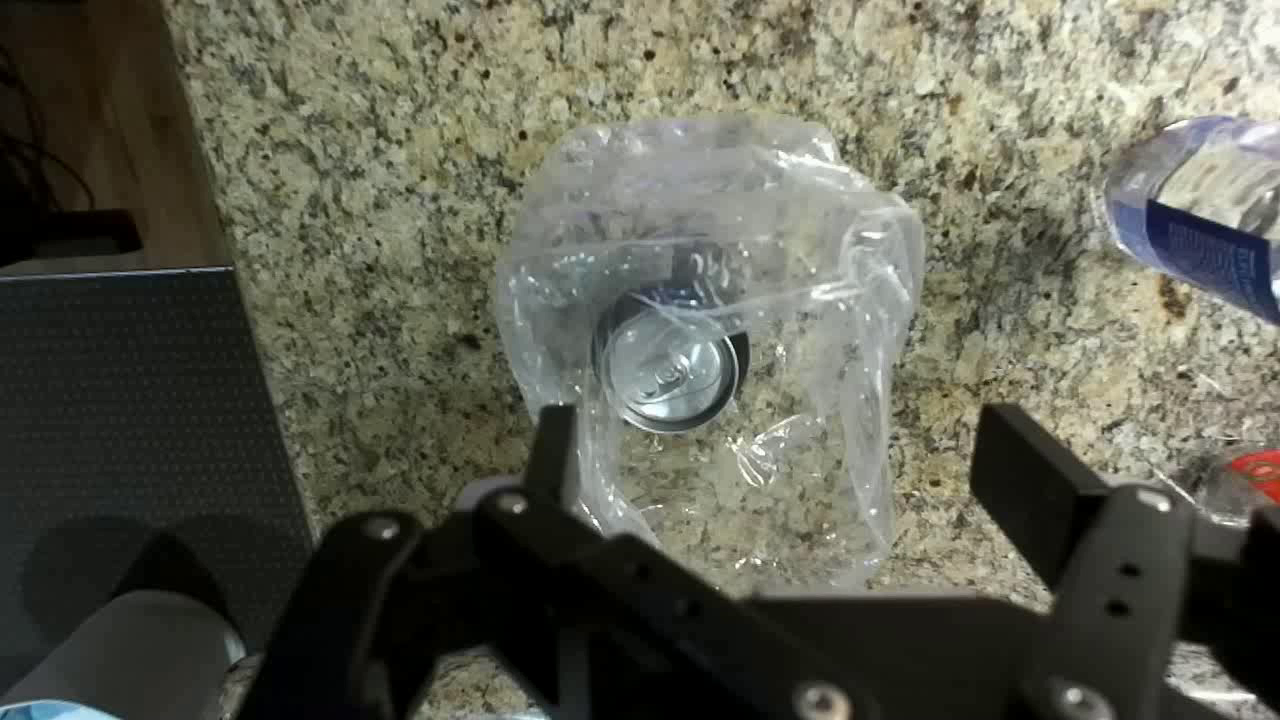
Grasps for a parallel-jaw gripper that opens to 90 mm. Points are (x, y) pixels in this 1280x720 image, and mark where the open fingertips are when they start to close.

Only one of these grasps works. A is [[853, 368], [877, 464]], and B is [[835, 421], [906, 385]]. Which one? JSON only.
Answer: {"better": "B", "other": "finger_hits_object"}

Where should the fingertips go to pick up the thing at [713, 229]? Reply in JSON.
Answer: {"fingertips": [[779, 357], [939, 350]]}

